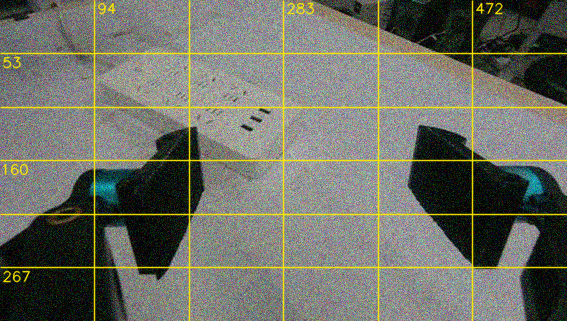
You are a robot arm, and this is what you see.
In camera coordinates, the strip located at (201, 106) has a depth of 11.2 in.
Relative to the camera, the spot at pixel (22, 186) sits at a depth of 10.1 in.
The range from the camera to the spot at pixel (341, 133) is 12.0 in.
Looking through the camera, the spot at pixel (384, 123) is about 12.5 in away.
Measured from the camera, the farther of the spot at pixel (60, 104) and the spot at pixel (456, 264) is the spot at pixel (60, 104).
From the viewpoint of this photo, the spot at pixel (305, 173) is 10.6 in away.
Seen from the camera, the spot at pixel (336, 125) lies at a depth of 12.4 in.
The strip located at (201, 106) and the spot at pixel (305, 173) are 4.8 in apart.
